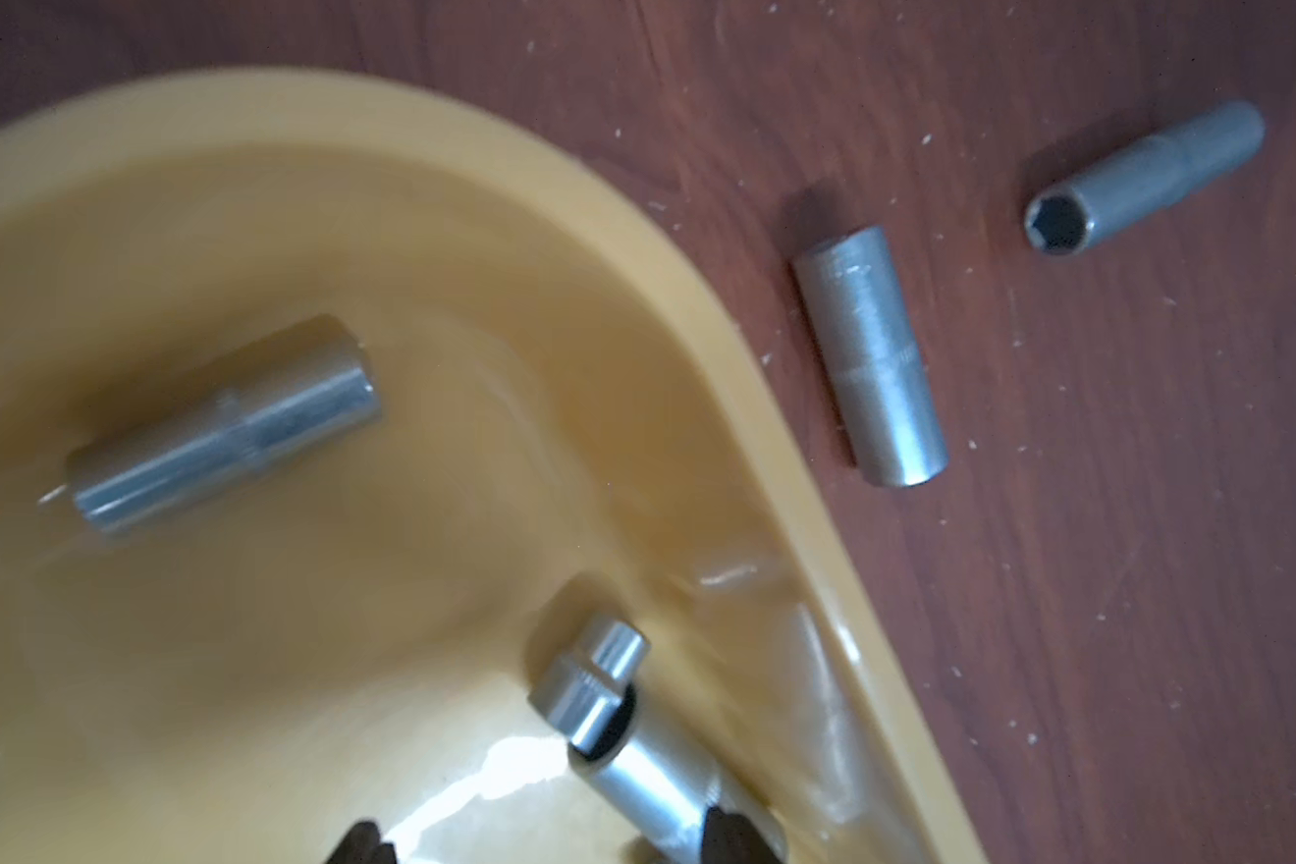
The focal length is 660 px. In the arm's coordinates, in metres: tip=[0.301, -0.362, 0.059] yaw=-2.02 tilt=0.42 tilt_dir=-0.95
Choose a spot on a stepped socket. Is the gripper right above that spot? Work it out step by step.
Stepped socket: at (597, 676)
Going straight down, the gripper lands at: (514, 701)
Gap right in the picture: about 0.015 m
Gap up in the picture: about 0.008 m
Picture right, in the arm's axes = (cos(yaw), sin(yaw)) = (cos(-2.02), sin(-2.02)) = (-0.434, -0.901)
Picture up, in the arm's axes = (-sin(yaw), cos(yaw)) = (0.901, -0.434)
Move = gap right * picture right + gap up * picture up = 0.015 * (-0.434, -0.901) + 0.008 * (0.901, -0.434) = (0.001, -0.017) m
Target = tip + move = (0.301, -0.362) + (0.001, -0.017) = (0.302, -0.379) m
Distance to move = sqrt(0.001^2 + (-0.017)^2) = 0.017 m
Lined up (within 0.02 m)? 0.017 < 0.02, so yes
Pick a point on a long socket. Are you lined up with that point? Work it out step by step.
Long socket: at (647, 773)
Going straight down, the gripper lands at: (514, 701)
Gap right in the picture: about 0.024 m
Gap up in the picture: about -0.010 m
Picture right, in the arm's axes = (cos(yaw), sin(yaw)) = (cos(-2.02), sin(-2.02)) = (-0.434, -0.901)
Picture up, in the arm's axes = (-sin(yaw), cos(yaw)) = (0.901, -0.434)
Move = gap right * picture right + gap up * picture up = 0.024 * (-0.434, -0.901) + (-0.010) * (0.901, -0.434) = (-0.019, -0.017) m
Target = tip + move = (0.301, -0.362) + (-0.019, -0.017) = (0.282, -0.379) m
Distance to move = sqrt((-0.019)^2 + (-0.017)^2) = 0.025 m
Lined up (within 0.02 m)? 0.025 >= 0.02, so no
